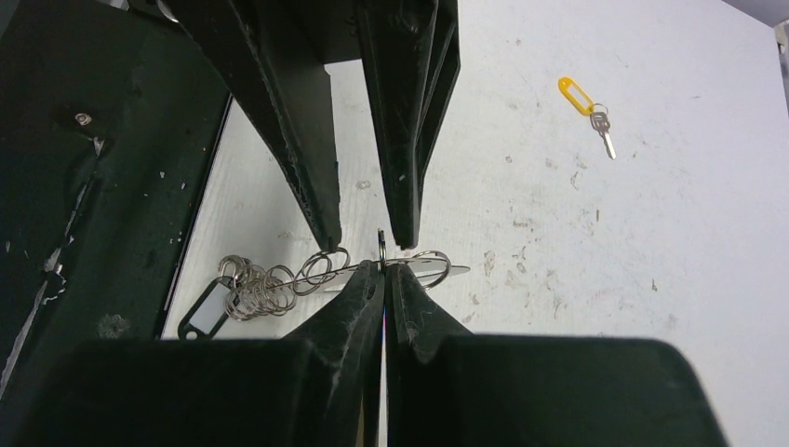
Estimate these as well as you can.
After a vertical flip of this frame, where would the silver key @ (601,125) appear: left or right?
right

Turn this picture through a half turn: is the silver key @ (601,125) then on the right or left of it?
left

